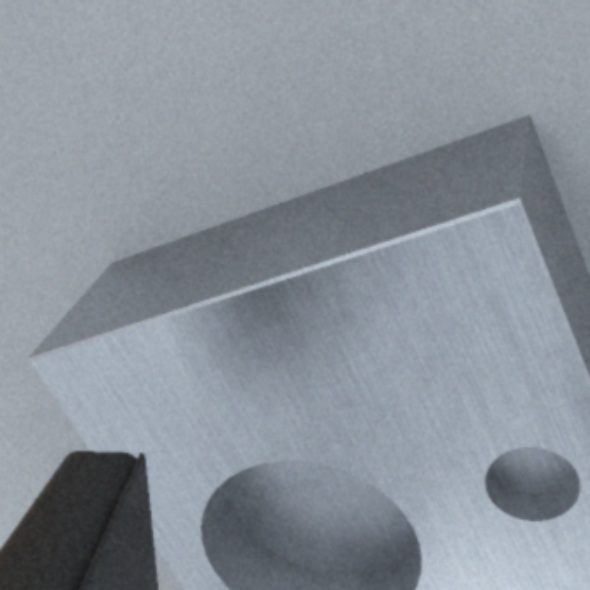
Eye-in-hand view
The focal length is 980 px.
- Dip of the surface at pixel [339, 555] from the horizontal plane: 0°
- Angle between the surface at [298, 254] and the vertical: 0°
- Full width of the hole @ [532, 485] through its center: 1.4 cm
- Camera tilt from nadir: 33°
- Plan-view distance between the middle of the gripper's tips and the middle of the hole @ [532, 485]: 2.0 cm
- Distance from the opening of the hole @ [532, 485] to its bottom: 0.6 cm
